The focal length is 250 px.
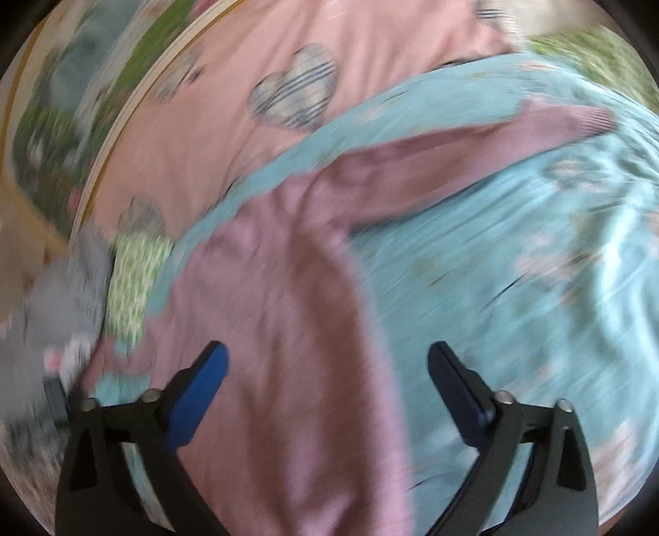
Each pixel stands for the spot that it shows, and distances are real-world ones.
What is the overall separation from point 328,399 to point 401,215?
18.4cm

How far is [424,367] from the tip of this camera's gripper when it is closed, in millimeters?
74

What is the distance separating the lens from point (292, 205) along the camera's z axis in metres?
0.395

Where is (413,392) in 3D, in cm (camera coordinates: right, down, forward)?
(5.7, 7.8, 14.9)

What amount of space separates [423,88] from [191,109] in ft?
1.592

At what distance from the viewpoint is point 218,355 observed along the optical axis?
0.097 metres

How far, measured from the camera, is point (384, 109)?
1.203 feet

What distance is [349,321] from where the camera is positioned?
21.4 cm

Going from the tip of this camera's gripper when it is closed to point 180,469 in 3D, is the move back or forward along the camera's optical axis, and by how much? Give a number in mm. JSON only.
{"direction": "back", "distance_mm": 87}

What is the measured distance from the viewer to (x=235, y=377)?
0.274 metres

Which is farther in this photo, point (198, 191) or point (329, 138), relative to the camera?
point (198, 191)

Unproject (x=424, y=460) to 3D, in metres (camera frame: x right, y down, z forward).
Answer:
(0.060, 0.116, 0.119)

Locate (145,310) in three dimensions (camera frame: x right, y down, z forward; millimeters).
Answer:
(-551, 109, 622)

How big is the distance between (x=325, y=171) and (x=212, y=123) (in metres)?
0.326

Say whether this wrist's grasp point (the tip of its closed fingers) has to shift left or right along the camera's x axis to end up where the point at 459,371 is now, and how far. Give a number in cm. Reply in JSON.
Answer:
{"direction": "right", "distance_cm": 4.7}

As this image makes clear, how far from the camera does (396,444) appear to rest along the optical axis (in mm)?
132

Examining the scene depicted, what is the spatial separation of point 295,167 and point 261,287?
9.77 inches

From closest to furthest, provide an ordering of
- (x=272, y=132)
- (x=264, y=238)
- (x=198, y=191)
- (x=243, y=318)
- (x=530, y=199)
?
(x=530, y=199) < (x=243, y=318) < (x=264, y=238) < (x=272, y=132) < (x=198, y=191)

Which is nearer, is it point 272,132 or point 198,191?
point 272,132

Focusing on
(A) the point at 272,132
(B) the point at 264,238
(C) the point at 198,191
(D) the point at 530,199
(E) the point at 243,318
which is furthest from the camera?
(C) the point at 198,191

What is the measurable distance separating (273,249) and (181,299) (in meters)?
0.271

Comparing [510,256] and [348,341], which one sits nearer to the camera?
[510,256]

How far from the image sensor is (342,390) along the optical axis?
0.595 feet

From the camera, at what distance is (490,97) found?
239 millimetres

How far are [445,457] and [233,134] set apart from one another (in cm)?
64.1

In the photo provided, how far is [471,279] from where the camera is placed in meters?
0.164

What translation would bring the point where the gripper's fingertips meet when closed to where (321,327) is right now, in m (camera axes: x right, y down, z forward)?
(-0.007, 0.014, 0.106)
